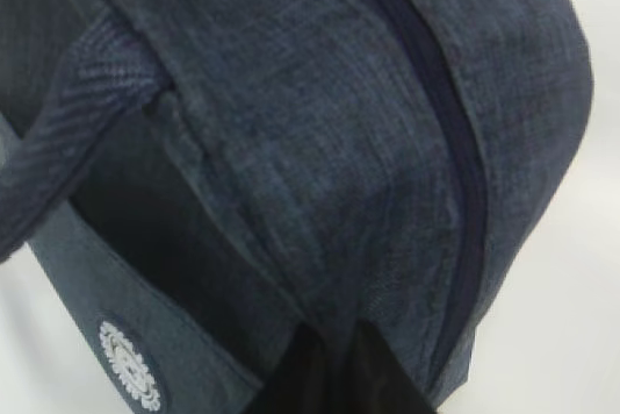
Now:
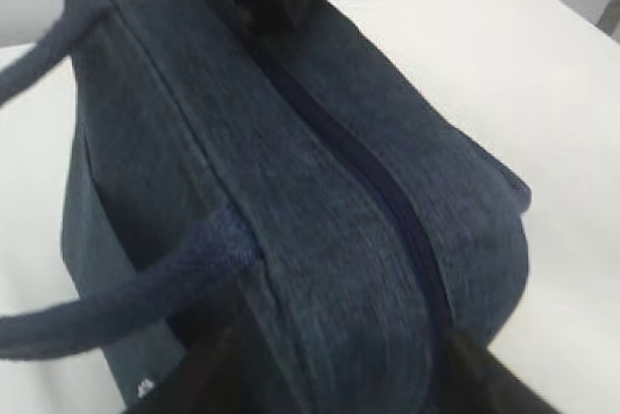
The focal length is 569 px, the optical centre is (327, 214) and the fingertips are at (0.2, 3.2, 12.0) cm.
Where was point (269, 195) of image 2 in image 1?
[184, 14]
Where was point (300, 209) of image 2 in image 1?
[235, 31]
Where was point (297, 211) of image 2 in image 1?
[231, 33]
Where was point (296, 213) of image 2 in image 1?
[229, 36]
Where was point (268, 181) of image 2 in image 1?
out of view
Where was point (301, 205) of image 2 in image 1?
[236, 25]
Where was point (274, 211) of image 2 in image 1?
[190, 29]
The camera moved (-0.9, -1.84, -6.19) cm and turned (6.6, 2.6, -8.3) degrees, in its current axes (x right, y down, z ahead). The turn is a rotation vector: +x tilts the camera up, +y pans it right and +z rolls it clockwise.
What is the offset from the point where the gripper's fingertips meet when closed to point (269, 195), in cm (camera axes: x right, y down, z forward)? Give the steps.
Same point in image 1: (184, 14)
Lens distortion: small
Corrected for the turn = (184, 14) rotated by (-6.6, -2.6, 8.3) degrees = (187, 63)
Shift in y = 63 - 195 = -132 px
Pixels from centre = 63 - 214 = -151 px
Depth = (focal length * move down - pixels from centre * move ahead) / shift = (569 * (-1.84) - (-151) * (-6.19)) / (-132) = (-1046.96 - 934.69) / (-132) = -1981.65 / (-132) = 15.0 cm
Right of the camera = (x - centre x) * depth / focal length = (269 - 327) * 15.0 / 569 = -1.5 cm
Down from the camera = (y - centre y) * depth / focal length = (195 - 214) * 15.0 / 569 = -0.5 cm
Offset = (right, down, depth) - fingertips = (-1.5, -0.5, 15.0) - (0.2, 3.2, 12.0) = (-1.7, -3.7, 3.0) cm
Between the fingers? no
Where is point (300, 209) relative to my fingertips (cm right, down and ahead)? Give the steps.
Same point in image 1: (235, 31)
Lens distortion: small
Corrected for the turn = (235, 31) rotated by (-6.6, -2.6, 8.3) degrees = (234, 87)
Shift in y = 87 - 209 = -122 px
Pixels from centre = 87 - 214 = -127 px
Depth = (focal length * move down - pixels from centre * move ahead) / shift = (569 * (-1.84) - (-127) * (-6.19)) / (-122) = (-1046.96 - 786.13) / (-122) = -1833.09 / (-122) = 15.0 cm
Right of the camera = (x - centre x) * depth / focal length = (300 - 327) * 15.0 / 569 = -0.7 cm
Down from the camera = (y - centre y) * depth / focal length = (209 - 214) * 15.0 / 569 = -0.1 cm
Offset = (right, down, depth) - fingertips = (-0.7, -0.1, 15.0) - (0.2, 3.2, 12.0) = (-0.9, -3.3, 3.0) cm
Between the fingers? no
